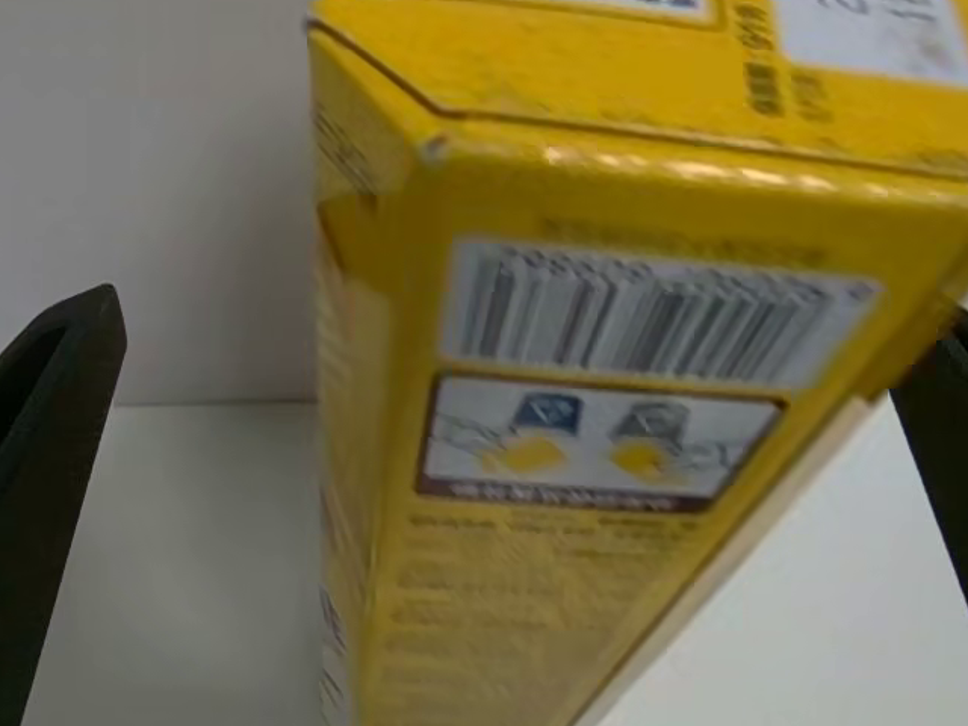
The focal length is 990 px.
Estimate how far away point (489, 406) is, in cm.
8.8
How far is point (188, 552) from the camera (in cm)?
27.5
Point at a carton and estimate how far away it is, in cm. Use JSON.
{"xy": [648, 124], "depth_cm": 6.5}
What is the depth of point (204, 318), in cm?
26.5
